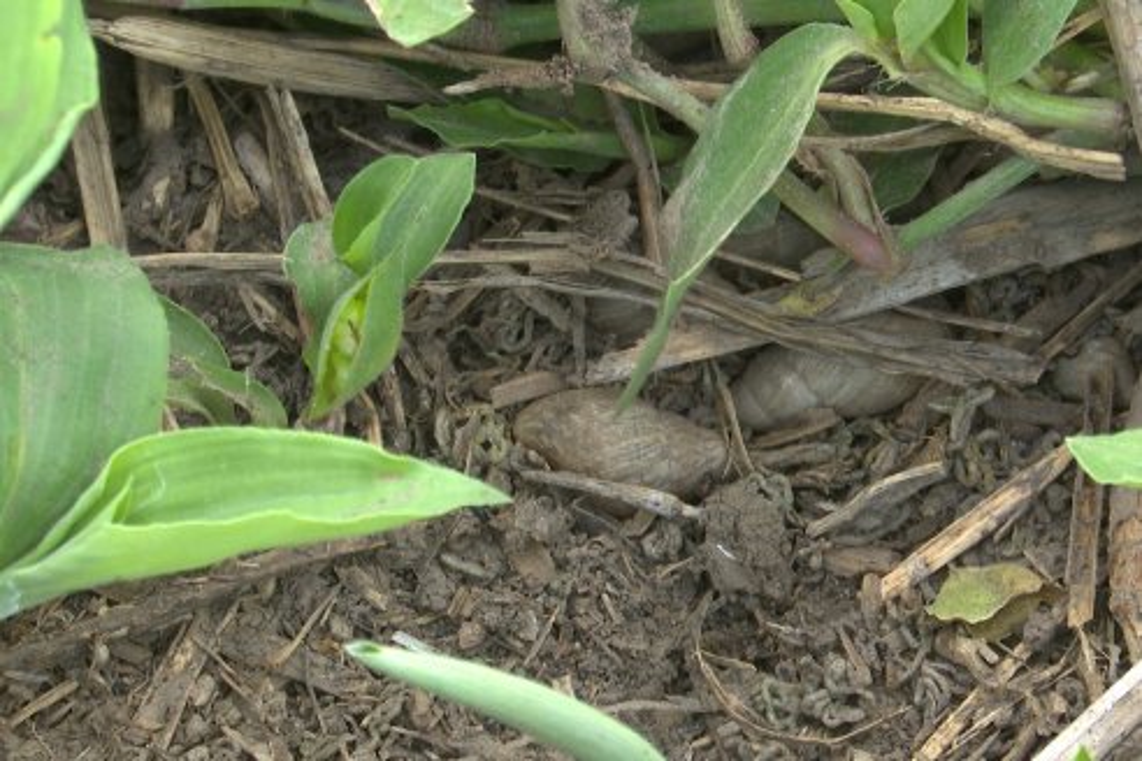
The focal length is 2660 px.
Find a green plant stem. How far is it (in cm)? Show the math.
Pixel: (1017, 100)
Edge pixels: (904, 73), (1124, 126)
Apparent size = √((1124 − 904)² + (126 − 73)²) = 226 px
Actual size ≈ 4.5 cm
Depth = focal length × actual size / apparent size = 2660 × 4.5 / 226 = 53.0 cm
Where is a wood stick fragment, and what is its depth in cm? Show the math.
Pixel: (1087, 506)
Edge pixels: (1075, 627), (1103, 363)
Apparent size = √((1103 − 1075)² + (627 − 363)²) = 265 px
Actual size ≈ 5.6 cm
Depth = focal length × actual size / apparent size = 2660 × 5.6 / 265 = 56.2 cm
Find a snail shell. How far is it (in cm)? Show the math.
Pixel: (620, 441)
Edge pixels: (516, 418), (725, 462)
Apparent size = √((725 − 516)² + (462 − 418)²) = 214 px
Actual size ≈ 4.6 cm
Depth = focal length × actual size / apparent size = 2660 × 4.6 / 214 = 57.2 cm
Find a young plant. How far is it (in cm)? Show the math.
Pixel: (372, 265)
Edge pixels: (307, 416), (428, 156)
Apparent size = √((428 − 307)² + (416 − 156)²) = 287 px
Actual size ≈ 5.7 cm
Depth = focal length × actual size / apparent size = 2660 × 5.7 / 287 = 52.8 cm
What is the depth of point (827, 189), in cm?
55.9
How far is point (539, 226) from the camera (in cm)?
58.2
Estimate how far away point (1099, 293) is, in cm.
59.0
